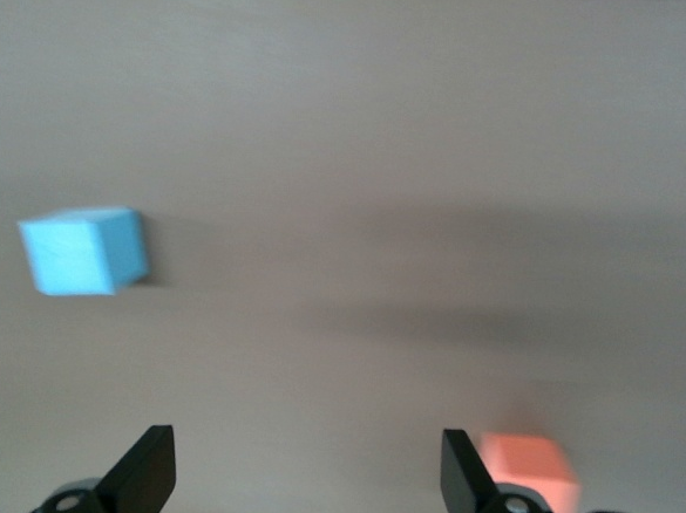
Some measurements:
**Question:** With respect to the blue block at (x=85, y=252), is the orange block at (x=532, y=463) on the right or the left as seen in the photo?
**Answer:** right

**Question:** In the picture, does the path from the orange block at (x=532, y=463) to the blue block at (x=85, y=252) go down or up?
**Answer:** up

